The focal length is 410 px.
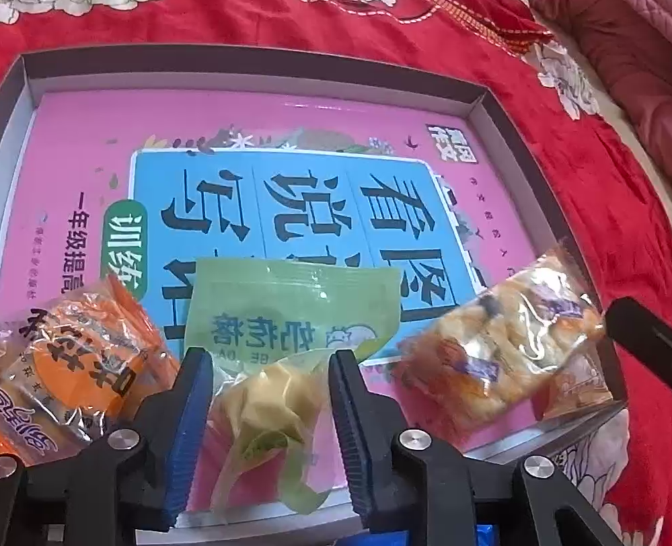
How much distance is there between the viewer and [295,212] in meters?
0.194

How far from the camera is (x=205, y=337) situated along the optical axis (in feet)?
0.472

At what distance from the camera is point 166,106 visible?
0.198m

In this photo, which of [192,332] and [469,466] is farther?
[192,332]

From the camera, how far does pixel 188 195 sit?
0.179 m

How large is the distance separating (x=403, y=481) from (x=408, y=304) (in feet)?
0.398

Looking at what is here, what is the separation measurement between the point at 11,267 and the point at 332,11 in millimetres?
291

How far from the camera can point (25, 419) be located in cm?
8.2

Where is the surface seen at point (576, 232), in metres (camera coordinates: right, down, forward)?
(0.174, -0.026, 0.261)

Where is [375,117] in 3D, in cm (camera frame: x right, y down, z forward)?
(2.7, -9.7, 24.9)

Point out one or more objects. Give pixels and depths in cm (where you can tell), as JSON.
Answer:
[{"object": "orange packet", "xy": [61, 372], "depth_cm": 9.3}, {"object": "pink quilt", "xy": [653, 49]}, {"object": "green snack packet", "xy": [290, 318], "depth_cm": 14.9}]

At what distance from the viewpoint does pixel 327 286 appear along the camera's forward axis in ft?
0.510

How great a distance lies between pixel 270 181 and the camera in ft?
0.648

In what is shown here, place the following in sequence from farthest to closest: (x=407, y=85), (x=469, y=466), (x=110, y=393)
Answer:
(x=407, y=85)
(x=110, y=393)
(x=469, y=466)

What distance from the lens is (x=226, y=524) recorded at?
120 millimetres

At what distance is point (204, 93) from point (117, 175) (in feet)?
0.246

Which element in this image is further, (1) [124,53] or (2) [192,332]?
(1) [124,53]

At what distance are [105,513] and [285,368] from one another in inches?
3.15
